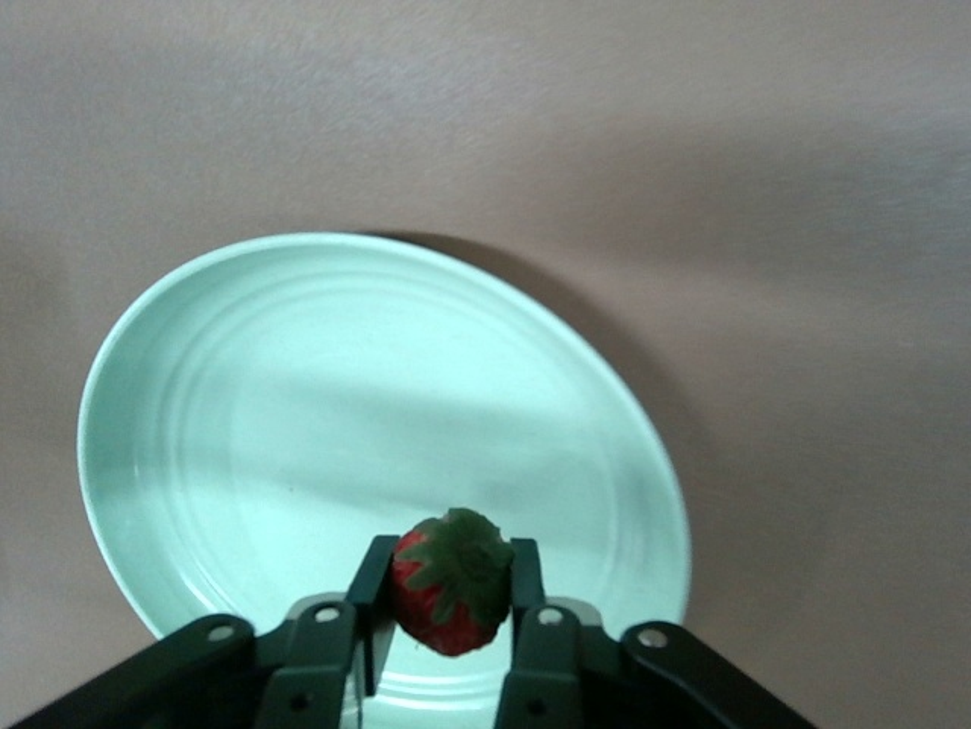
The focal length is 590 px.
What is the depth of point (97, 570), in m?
0.250
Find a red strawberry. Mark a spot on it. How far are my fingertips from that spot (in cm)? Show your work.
Where the fingertips would meet: pixel (453, 593), depth: about 16.4 cm
Red strawberry: pixel (449, 568), depth: about 13.1 cm
Ahead = object depth - fingertip depth = 13.1 - 16.4 = -3.3 cm
Right of the fingertips: about 0.1 cm
Down from the fingertips: about -1.8 cm
Straight-line distance = sqrt(ahead^2 + right^2 + down^2) = sqrt((-3.3)^2 + 0.1^2 + (-1.8)^2) = 3.8 cm
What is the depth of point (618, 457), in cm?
17.1
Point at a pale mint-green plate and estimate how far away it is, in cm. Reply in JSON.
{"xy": [308, 394], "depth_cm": 19.5}
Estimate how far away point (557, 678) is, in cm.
9.2
